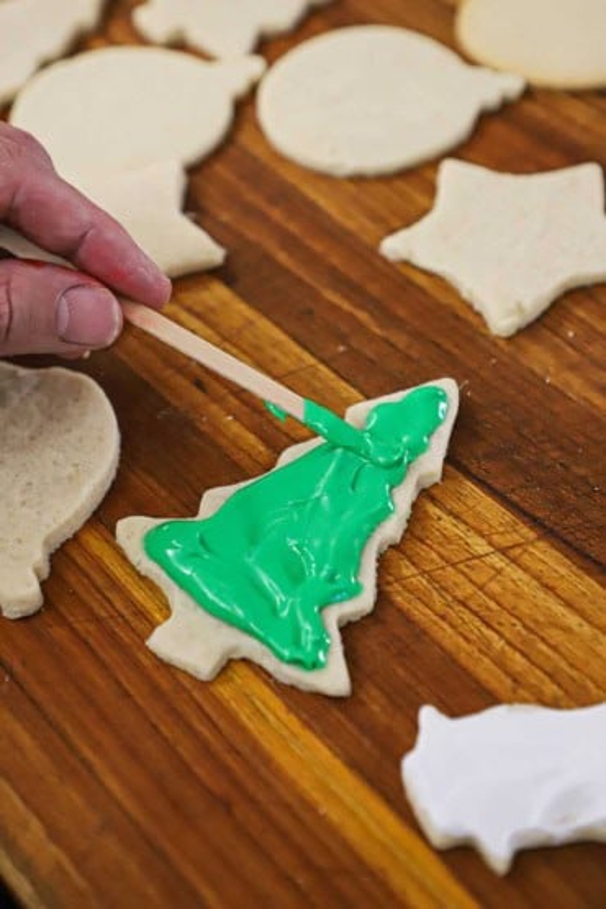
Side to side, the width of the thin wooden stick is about 0.5 cm.
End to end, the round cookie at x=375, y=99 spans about 7.9 cm.
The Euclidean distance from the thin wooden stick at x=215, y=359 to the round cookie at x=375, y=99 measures 14.1 cm.
